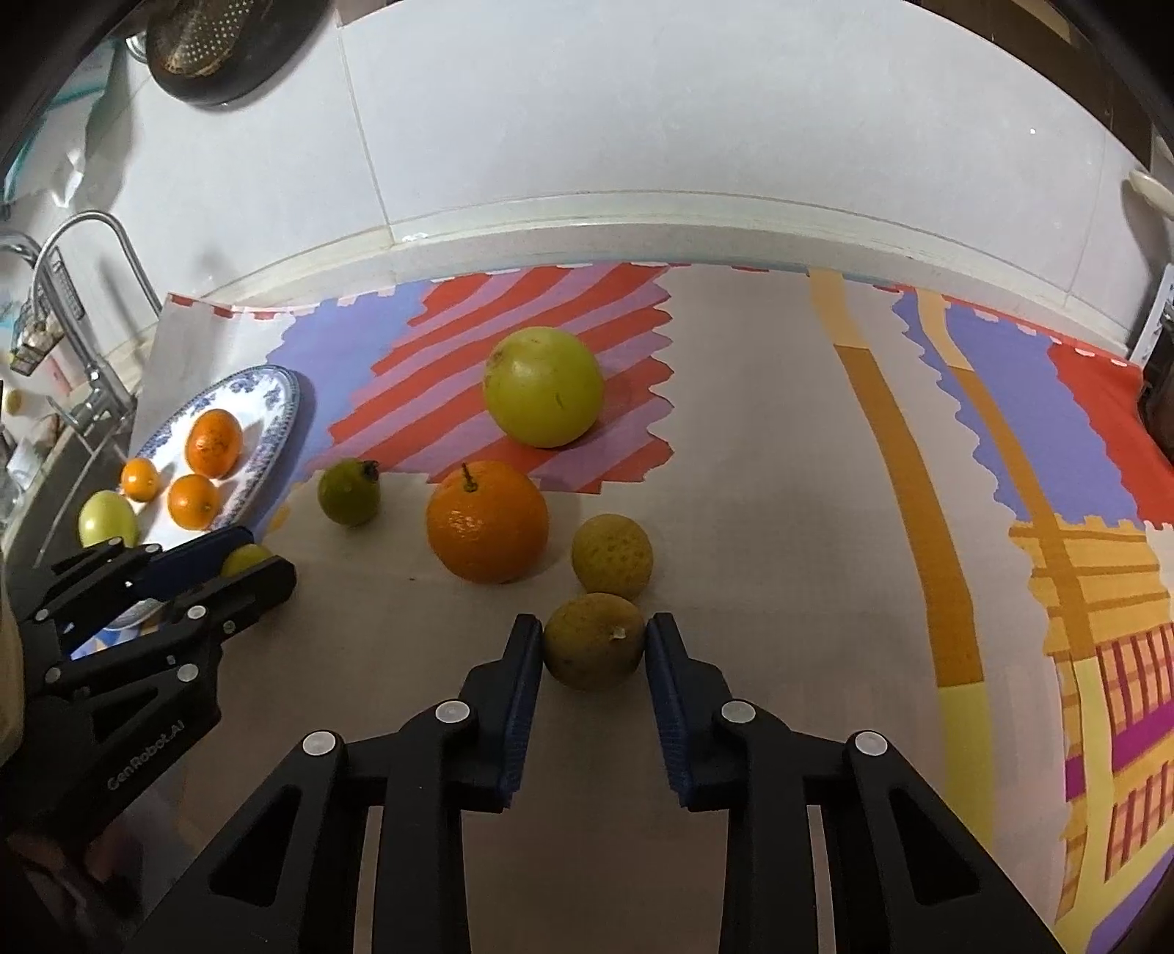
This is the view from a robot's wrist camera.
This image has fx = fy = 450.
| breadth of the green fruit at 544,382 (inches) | 2 |
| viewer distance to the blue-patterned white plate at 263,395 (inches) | 10 |
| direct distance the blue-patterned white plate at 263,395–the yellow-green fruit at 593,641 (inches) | 11 |
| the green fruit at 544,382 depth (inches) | 6 |
